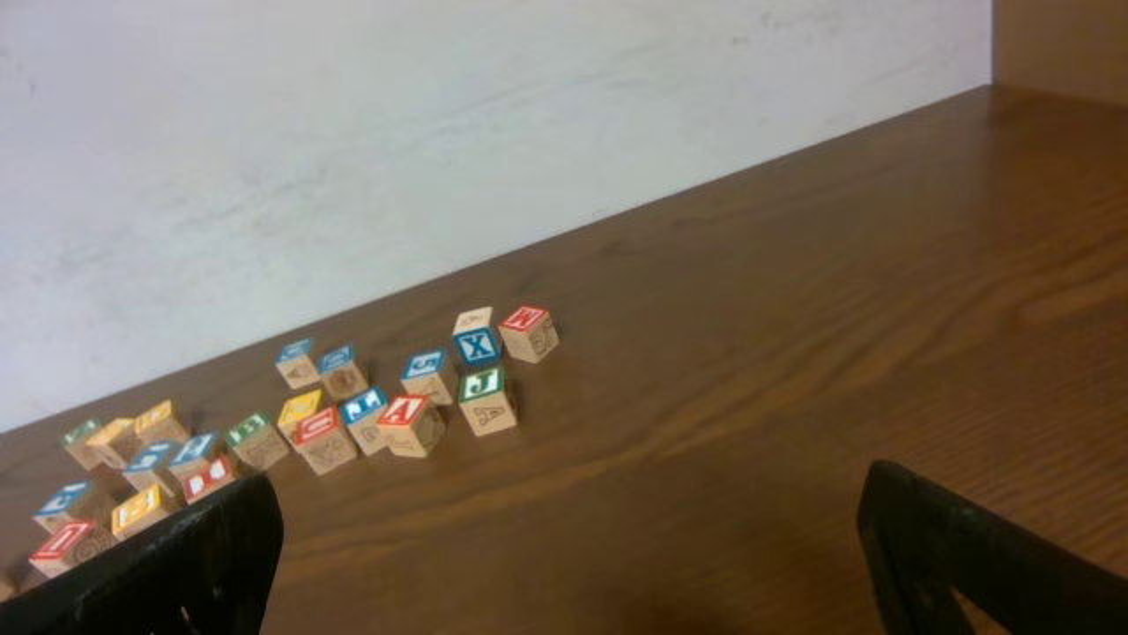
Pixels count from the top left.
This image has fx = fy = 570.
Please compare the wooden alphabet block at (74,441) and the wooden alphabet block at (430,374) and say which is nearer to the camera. wooden alphabet block at (430,374)
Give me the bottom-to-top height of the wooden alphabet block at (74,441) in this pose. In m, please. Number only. 0.031
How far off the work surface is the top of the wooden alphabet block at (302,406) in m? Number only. 0.031
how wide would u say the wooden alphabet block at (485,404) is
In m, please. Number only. 0.032
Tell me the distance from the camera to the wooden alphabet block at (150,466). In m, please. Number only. 0.419
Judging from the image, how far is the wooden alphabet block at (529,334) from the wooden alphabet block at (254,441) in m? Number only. 0.213
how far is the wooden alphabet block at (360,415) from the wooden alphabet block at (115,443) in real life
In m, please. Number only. 0.252
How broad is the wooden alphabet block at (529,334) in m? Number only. 0.040
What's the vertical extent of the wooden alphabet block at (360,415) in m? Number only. 0.032
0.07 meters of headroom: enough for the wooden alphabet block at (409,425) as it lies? Yes
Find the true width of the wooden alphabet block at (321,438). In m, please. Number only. 0.032
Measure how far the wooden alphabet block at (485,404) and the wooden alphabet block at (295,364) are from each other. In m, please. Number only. 0.223
